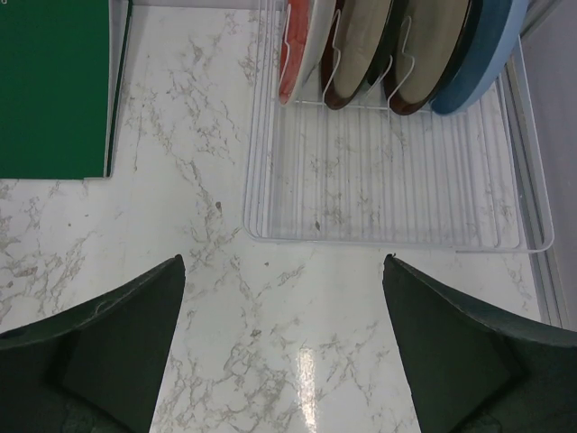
**Which way must you shift to be aligned with the light blue plate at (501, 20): left or right?
(1) right (2) left**
1

**How far in front of the tool tip does the light blue plate sit along the gripper's pointing direction, ignoring sideways offset?
(1) 13.2 centimetres (2) 27.6 centimetres**
2

**Is the gap between the fingertips and the dish rack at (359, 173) smaller than 70 centimetres?
(1) Yes (2) No**
1

